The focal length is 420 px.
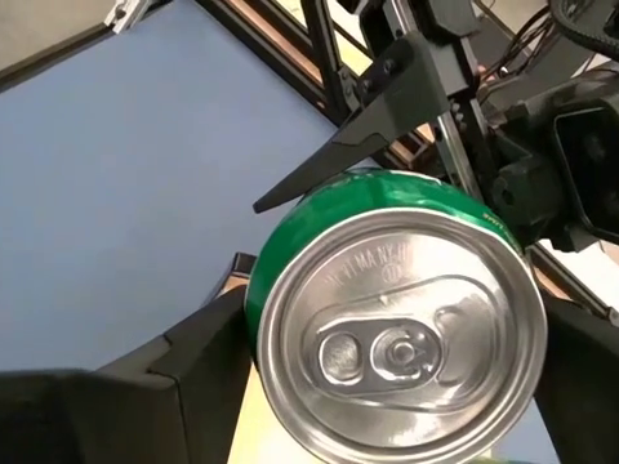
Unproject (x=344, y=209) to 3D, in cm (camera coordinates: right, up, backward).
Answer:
(0.7, 0.5, -8.5)

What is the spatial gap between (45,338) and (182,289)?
0.348 feet

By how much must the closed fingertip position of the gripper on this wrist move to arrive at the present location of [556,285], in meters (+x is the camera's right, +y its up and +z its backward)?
(0.322, -0.055, -0.439)

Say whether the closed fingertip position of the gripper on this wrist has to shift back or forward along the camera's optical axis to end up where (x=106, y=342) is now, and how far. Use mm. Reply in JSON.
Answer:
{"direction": "forward", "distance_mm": 243}

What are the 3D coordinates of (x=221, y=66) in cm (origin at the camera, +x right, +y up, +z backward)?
(-10.2, 19.3, -49.7)

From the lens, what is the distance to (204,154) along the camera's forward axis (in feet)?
1.465

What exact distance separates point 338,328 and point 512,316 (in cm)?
3.5

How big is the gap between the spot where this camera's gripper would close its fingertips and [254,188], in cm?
35.9

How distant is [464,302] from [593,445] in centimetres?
3.3

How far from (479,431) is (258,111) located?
0.456 metres

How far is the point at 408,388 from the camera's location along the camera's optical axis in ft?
0.281

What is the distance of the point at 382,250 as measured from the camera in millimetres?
83

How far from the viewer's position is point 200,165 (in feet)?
1.445

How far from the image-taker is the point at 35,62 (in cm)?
42.6

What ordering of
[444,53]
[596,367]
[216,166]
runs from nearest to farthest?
[596,367]
[444,53]
[216,166]

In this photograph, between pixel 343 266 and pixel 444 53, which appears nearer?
pixel 343 266

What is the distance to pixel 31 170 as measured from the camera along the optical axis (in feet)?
1.253

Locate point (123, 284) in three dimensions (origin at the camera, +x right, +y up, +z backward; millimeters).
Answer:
(-159, -45, -372)

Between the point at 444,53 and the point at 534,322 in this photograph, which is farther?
the point at 444,53

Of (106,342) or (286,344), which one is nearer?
(286,344)

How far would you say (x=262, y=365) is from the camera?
0.285 feet

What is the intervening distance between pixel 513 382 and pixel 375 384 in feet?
0.093

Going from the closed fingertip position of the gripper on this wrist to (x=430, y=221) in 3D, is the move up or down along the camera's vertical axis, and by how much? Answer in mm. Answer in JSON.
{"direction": "up", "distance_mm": 21}

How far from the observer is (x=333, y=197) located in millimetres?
90

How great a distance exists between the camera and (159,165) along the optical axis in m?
0.424

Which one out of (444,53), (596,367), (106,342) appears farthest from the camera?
(106,342)
